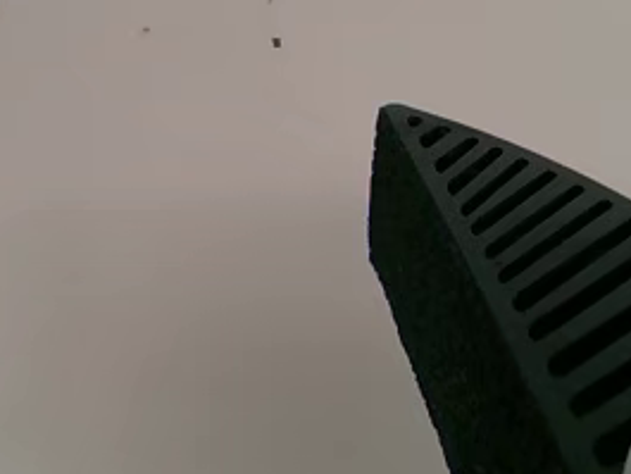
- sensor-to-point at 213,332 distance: 324mm.
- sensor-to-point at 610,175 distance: 384mm.
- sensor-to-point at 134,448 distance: 297mm.
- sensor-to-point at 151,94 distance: 380mm.
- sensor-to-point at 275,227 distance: 351mm.
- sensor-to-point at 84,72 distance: 383mm.
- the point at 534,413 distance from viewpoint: 87mm.
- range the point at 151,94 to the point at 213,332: 112mm.
